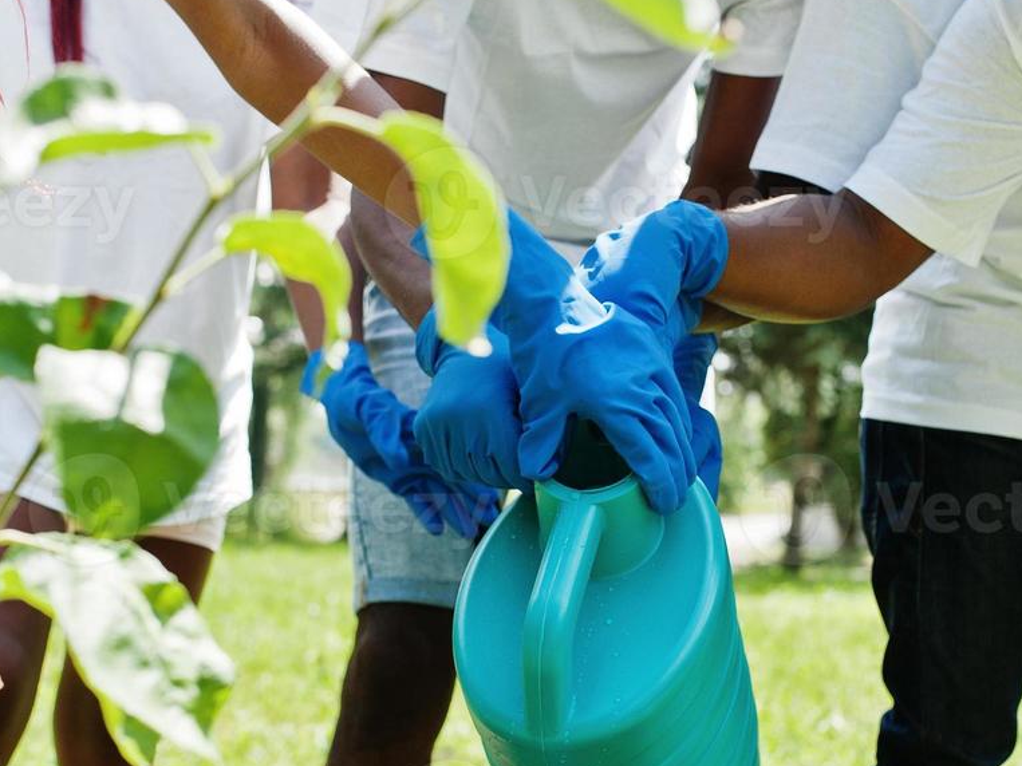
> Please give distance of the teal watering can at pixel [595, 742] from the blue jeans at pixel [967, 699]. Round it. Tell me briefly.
Close to 2 ft.
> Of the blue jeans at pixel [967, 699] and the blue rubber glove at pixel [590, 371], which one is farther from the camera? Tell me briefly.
The blue jeans is farther.
